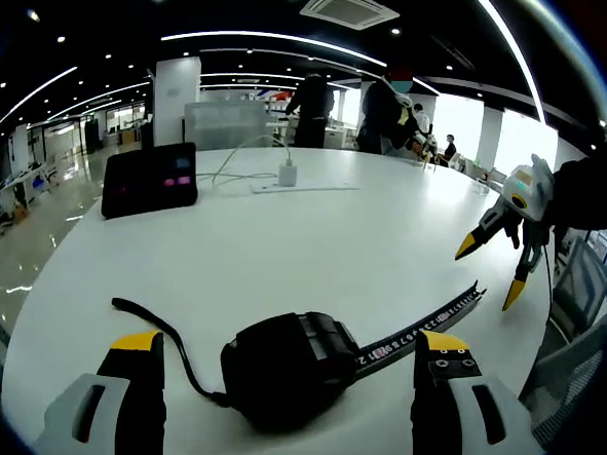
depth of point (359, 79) about 5469 millimeters
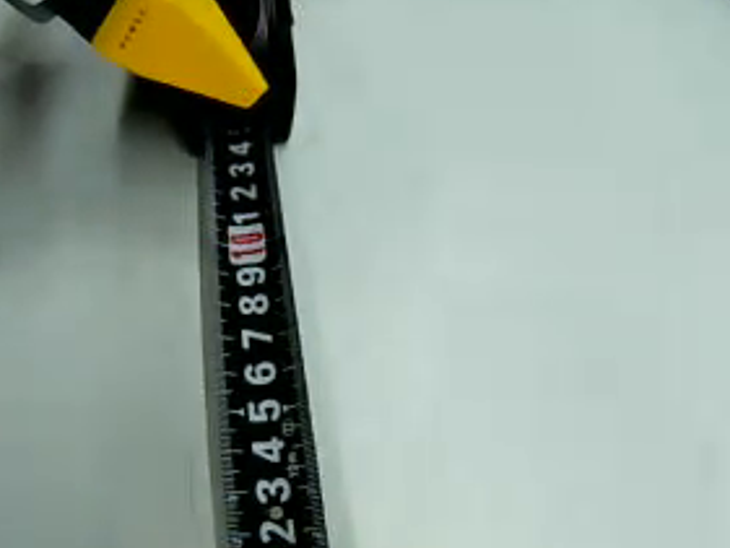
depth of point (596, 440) about 147 millimeters
